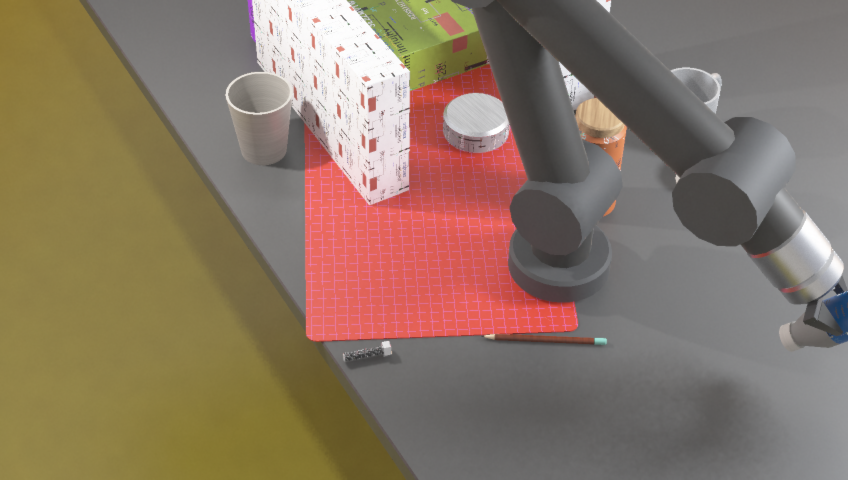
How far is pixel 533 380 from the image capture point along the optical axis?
1612 mm

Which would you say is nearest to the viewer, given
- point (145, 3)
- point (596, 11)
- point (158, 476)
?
point (596, 11)

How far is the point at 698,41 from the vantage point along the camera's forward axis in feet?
6.695

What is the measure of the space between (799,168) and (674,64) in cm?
24.7

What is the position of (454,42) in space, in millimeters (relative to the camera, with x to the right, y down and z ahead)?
(40, -260, 1936)

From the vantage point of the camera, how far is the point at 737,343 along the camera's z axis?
1.653 m

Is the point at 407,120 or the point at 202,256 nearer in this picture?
the point at 407,120

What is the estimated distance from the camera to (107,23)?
2053 millimetres

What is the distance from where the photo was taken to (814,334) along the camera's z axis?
153.1 centimetres

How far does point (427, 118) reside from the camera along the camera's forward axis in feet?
6.285

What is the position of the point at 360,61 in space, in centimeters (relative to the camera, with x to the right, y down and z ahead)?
(-7.3, -20.6, 169.6)

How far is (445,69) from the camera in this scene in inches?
77.17

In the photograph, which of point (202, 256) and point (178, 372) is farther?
point (202, 256)

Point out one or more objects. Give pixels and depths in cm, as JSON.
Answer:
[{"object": "cup", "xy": [266, 127], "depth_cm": 179.6}, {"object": "bolt", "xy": [369, 352], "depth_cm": 162.4}]

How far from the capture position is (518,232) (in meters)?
1.721

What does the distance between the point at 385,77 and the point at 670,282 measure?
1.342 ft

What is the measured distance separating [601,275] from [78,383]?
1.241m

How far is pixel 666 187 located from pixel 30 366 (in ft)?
4.297
